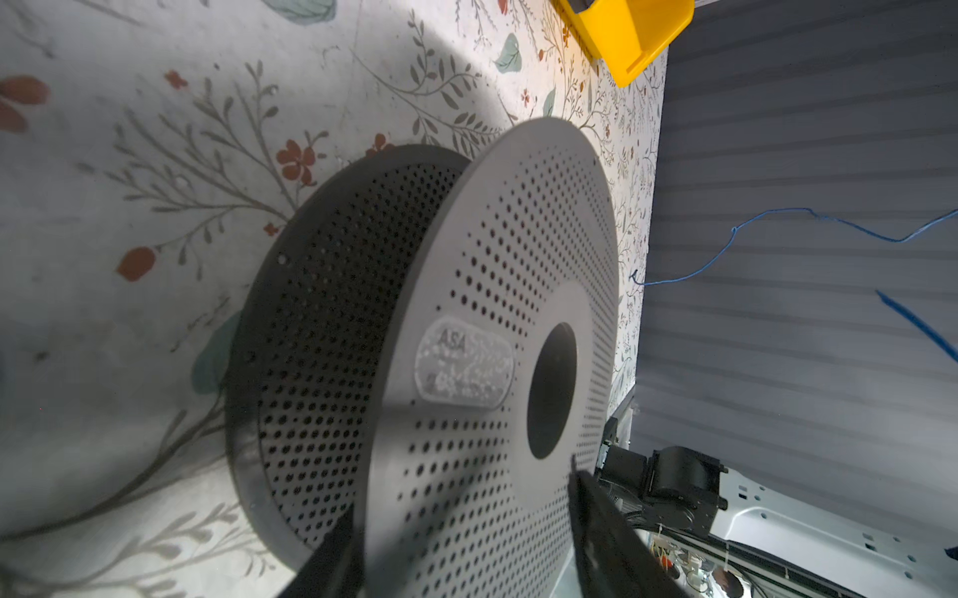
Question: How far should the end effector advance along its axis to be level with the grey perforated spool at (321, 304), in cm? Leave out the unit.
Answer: 4.2

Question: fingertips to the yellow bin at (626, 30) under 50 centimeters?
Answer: yes

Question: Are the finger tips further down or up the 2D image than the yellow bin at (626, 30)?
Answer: down

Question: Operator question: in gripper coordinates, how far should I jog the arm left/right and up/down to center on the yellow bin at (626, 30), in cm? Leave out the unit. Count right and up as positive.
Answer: (11.6, 14.5)

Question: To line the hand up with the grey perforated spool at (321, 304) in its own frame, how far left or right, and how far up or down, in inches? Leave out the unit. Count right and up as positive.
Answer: (-2.1, 1.3)

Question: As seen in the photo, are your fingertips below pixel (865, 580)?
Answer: no

